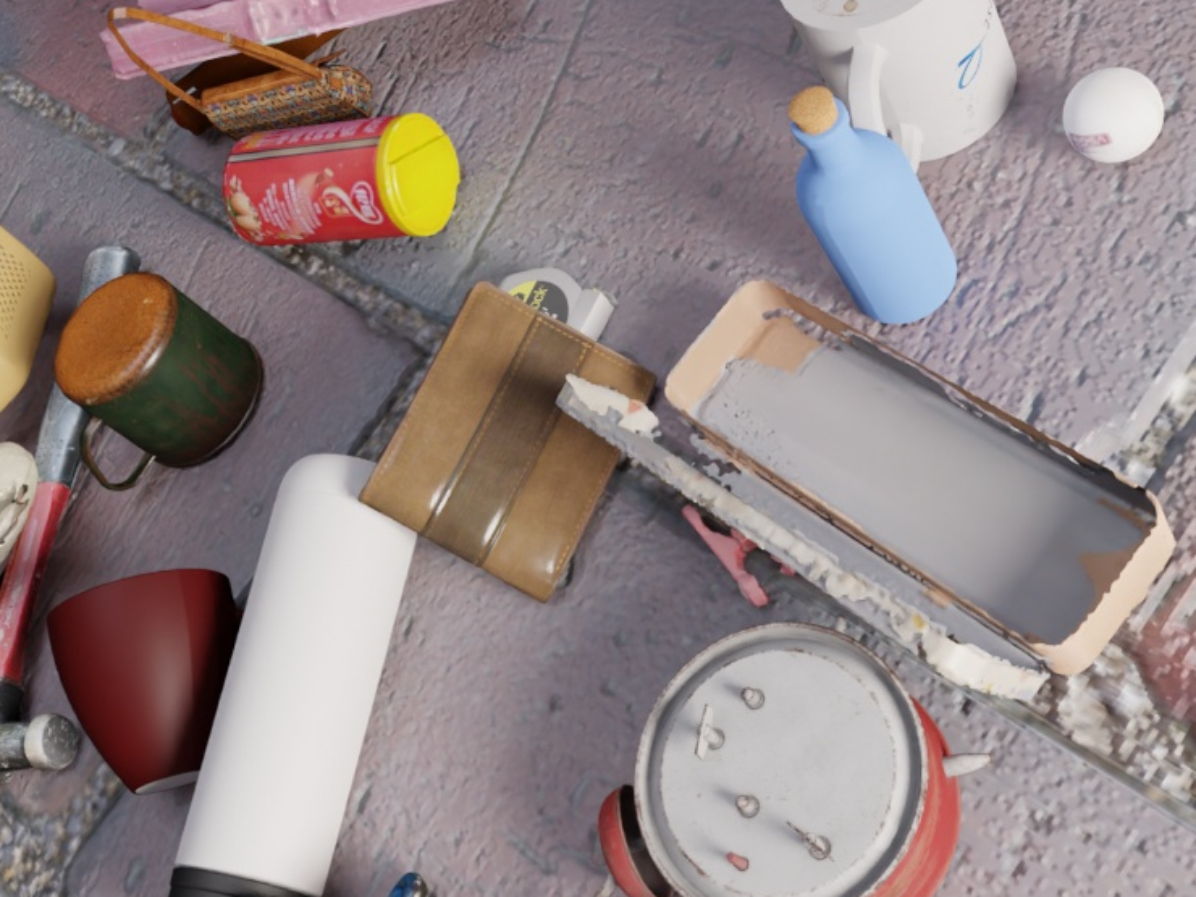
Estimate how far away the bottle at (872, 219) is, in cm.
61.5
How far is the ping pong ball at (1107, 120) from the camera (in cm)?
63.2
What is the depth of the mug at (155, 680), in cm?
70.2
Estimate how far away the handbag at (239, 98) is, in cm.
83.1
